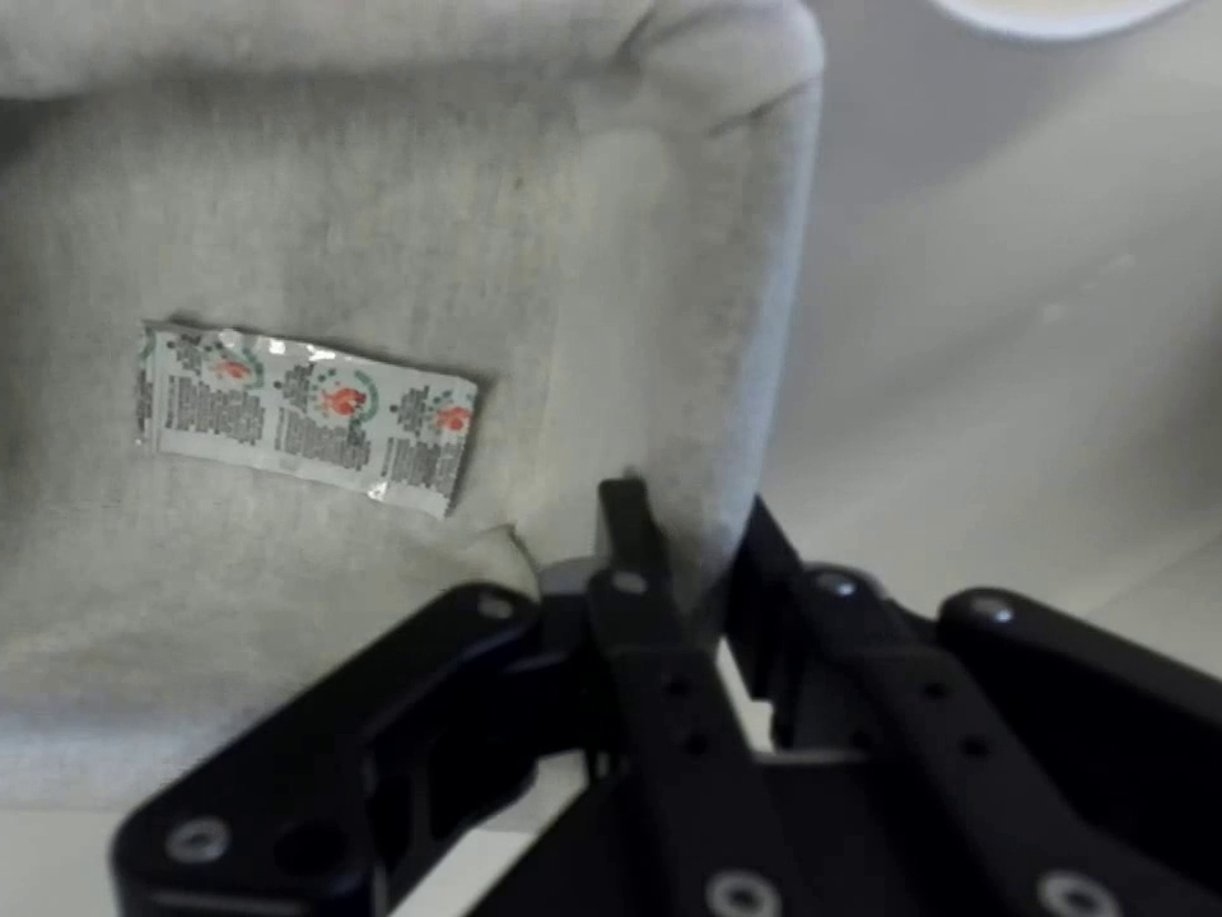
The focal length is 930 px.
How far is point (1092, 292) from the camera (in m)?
0.30
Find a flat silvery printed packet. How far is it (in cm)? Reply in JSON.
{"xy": [307, 418], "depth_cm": 23.5}
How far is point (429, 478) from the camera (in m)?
0.24
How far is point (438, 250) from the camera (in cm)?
22.2
